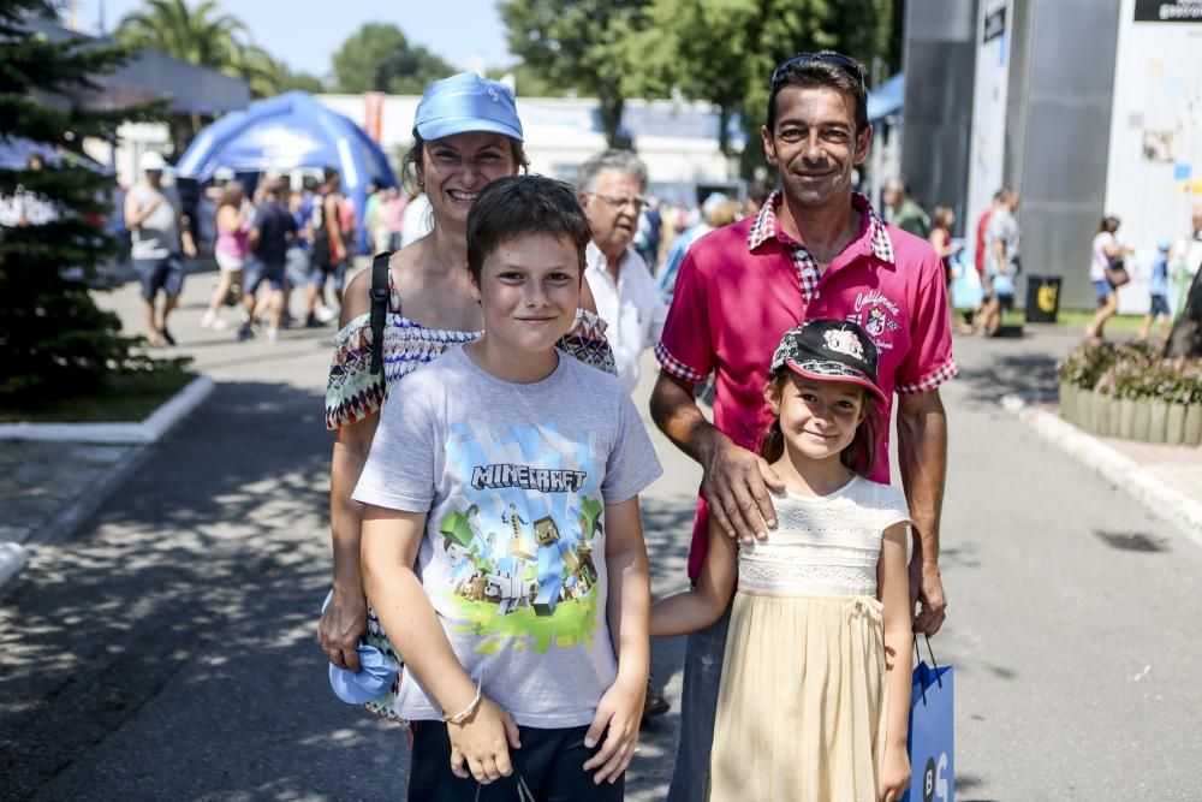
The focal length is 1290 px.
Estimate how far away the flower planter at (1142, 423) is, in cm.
1021.9
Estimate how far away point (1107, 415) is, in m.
10.391
